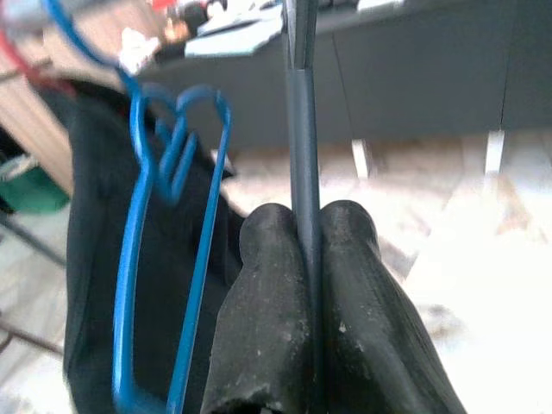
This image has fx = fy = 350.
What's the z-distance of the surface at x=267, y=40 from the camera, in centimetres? approx. 89.3 centimetres
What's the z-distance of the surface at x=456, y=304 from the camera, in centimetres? approx. 81.1 centimetres
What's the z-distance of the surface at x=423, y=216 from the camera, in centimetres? approx. 101.0 centimetres
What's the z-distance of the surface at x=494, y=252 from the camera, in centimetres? approx. 87.0 centimetres
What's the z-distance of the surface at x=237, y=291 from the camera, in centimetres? approx. 6.7 centimetres
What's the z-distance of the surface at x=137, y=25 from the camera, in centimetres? approx. 124.4 centimetres
